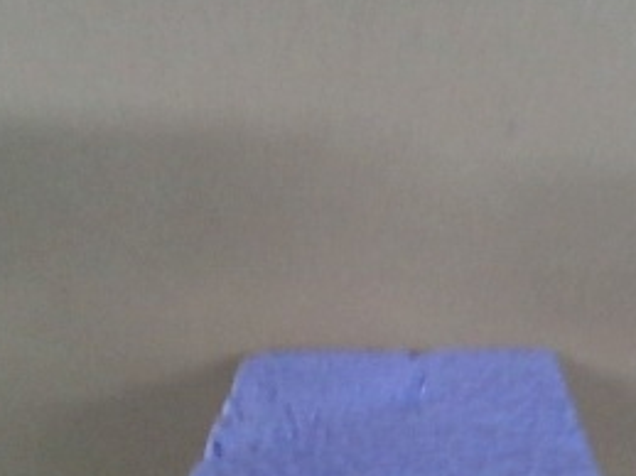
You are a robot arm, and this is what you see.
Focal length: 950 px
Q: So how far away from us is the spot at pixel 403,342 in this picture?
A: I'd say 18.2 cm.
Q: Let me know the depth of the spot at pixel 494,28.
A: Somewhere near 16.6 cm.
Q: Report the depth value at the spot at pixel 470,251.
A: Roughly 17.7 cm.
